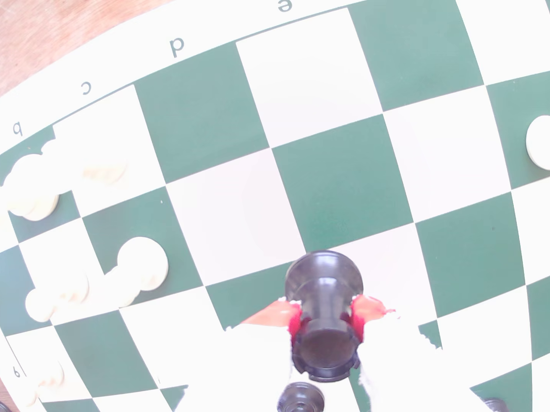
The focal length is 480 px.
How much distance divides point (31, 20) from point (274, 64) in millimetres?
102

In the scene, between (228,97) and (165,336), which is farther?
(165,336)

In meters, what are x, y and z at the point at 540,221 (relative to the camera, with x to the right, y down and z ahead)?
(0.096, 0.005, 0.148)

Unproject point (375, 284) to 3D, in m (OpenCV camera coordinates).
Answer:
(0.034, 0.027, 0.157)

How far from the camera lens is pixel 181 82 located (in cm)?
14.7

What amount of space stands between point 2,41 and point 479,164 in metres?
0.191

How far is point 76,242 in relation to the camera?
0.535 feet

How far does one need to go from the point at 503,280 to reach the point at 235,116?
0.364ft

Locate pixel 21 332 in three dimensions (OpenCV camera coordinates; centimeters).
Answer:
(-11.7, 5.7, 17.6)

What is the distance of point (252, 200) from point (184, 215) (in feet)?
0.079

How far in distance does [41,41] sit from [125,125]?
0.054 m

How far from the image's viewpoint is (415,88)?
5.58 inches

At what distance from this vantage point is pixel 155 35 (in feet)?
0.473

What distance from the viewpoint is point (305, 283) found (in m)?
0.118

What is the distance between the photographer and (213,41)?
0.143 metres

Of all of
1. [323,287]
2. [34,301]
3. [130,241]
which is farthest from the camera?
[130,241]

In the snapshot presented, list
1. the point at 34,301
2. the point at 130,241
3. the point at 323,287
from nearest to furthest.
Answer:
the point at 323,287, the point at 34,301, the point at 130,241

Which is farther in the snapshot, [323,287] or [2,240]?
[2,240]

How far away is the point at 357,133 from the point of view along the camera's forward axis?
0.482 ft

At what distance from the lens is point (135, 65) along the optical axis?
0.147 m

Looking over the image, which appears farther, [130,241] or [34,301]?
[130,241]

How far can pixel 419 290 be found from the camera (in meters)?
0.157

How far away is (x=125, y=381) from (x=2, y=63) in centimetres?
14.3
